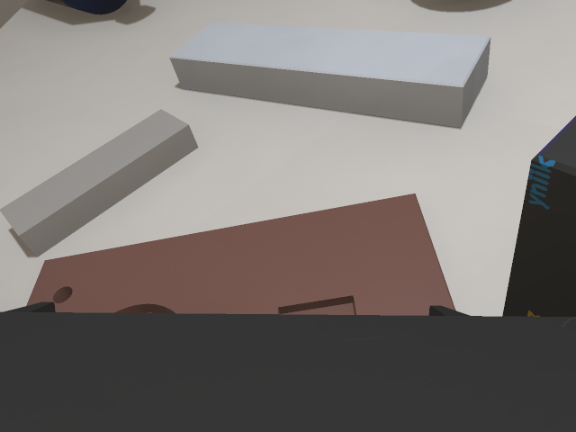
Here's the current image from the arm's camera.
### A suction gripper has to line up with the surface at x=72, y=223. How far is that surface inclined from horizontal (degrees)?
90 deg.

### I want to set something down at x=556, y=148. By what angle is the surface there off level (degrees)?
0 deg.

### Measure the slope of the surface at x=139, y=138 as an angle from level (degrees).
0 deg.

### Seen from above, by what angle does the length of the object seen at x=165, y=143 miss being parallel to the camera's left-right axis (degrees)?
43 deg.

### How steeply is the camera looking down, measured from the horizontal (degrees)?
44 deg.

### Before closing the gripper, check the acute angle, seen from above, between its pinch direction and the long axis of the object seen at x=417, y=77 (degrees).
30 deg.

